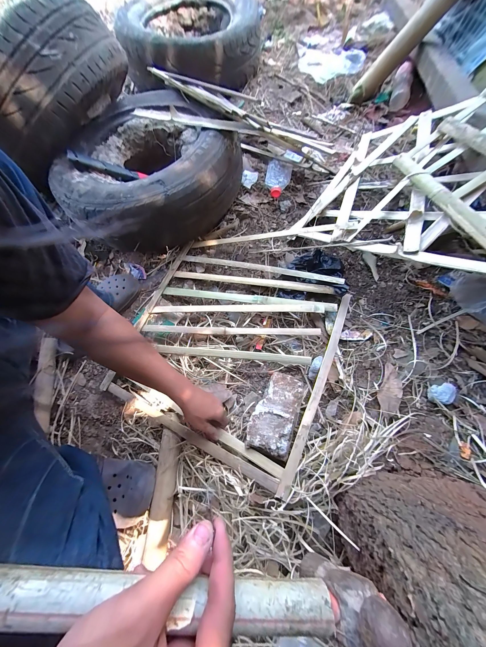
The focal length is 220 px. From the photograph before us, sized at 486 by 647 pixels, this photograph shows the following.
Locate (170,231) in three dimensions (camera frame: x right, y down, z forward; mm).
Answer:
(-238, -305, 735)

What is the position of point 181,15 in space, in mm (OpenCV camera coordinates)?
(-335, -1690, 1222)

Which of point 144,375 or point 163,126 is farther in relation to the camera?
point 163,126

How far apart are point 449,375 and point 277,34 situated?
2183 millimetres

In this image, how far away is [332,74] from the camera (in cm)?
109.6

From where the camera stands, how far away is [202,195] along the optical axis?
2.033 feet

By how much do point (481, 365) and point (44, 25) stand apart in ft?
4.55

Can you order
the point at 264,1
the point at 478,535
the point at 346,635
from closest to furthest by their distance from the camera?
1. the point at 346,635
2. the point at 478,535
3. the point at 264,1

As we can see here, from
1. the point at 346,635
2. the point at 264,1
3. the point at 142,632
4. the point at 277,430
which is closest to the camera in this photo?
the point at 142,632

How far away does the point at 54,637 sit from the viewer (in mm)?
126

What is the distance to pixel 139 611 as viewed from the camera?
0.12 metres

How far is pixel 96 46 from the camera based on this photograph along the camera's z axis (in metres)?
0.65

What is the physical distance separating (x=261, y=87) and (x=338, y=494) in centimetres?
165.2

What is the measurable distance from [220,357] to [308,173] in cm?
77.4

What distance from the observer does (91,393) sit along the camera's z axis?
60.6 cm

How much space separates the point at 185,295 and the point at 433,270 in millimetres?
746

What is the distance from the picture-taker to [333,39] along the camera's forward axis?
53.88 inches

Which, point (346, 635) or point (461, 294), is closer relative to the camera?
point (346, 635)

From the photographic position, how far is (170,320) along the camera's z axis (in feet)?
2.17

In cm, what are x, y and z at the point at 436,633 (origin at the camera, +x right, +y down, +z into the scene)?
(14.7, 23.6, 16.9)

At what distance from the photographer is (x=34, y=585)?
0.437 feet

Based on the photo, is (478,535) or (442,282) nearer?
(478,535)

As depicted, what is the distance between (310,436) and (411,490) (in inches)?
8.17
